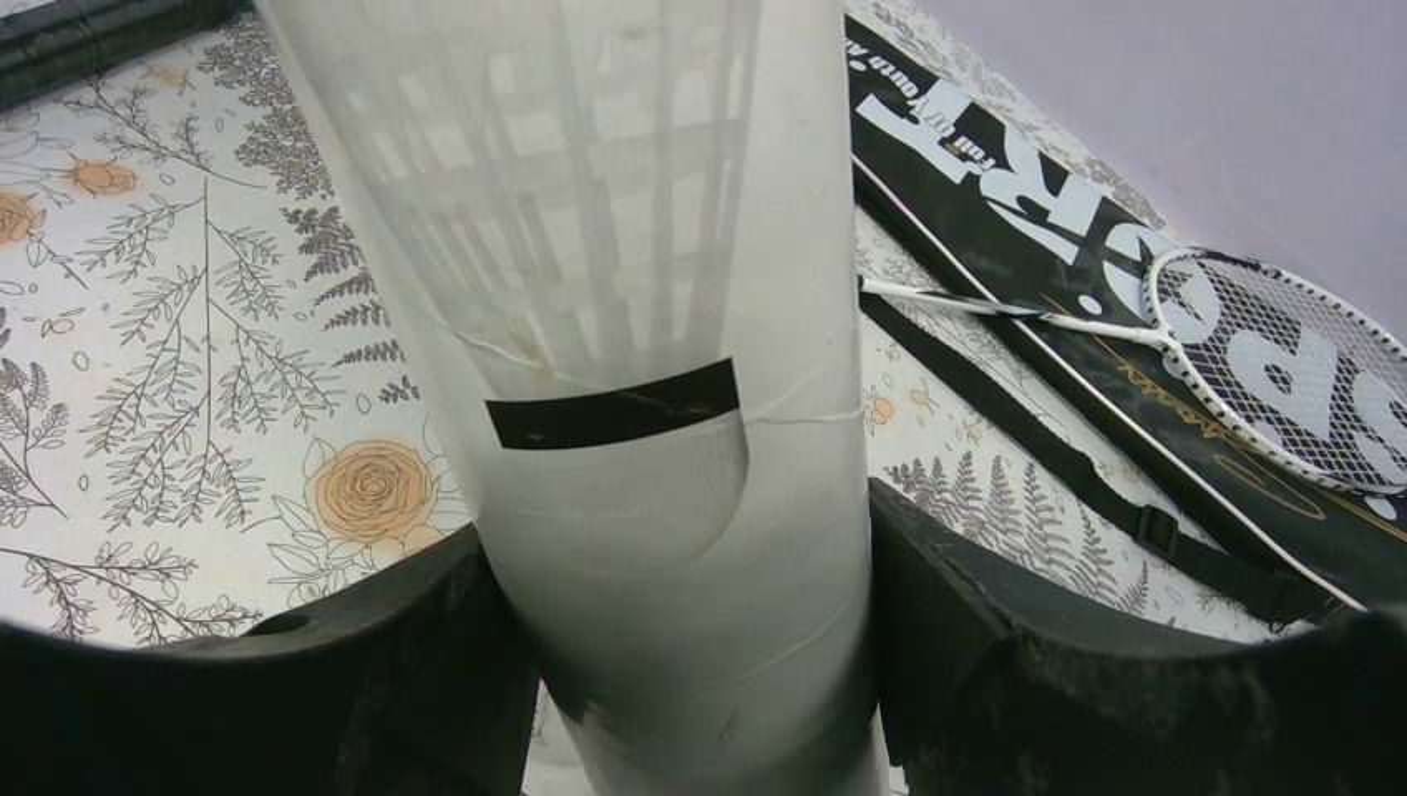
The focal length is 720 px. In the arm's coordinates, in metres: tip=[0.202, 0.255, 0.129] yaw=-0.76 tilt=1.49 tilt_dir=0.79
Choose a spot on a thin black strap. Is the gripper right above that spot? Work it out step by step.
Thin black strap: pixel (1276, 596)
Where the gripper would land: (603, 653)
Error right in the image ≈ 0.328 m
Error up in the image ≈ 0.052 m
Image right, in the arm's axes = (cos(yaw), sin(yaw)) = (cos(-0.76), sin(-0.76)) = (0.725, -0.689)
Image up, in the arm's axes = (-sin(yaw), cos(yaw)) = (0.689, 0.725)
Move = error right * image right + error up * image up = 0.328 * (0.725, -0.689) + 0.052 * (0.689, 0.725) = (0.274, -0.188) m
Target = tip + move = (0.202, 0.255) + (0.274, -0.188) = (0.476, 0.067) m
Distance to move = sqrt(0.274^2 + (-0.188)^2) = 0.332 m
Lined up (within 0.02 m)? 0.332 >= 0.02, so no
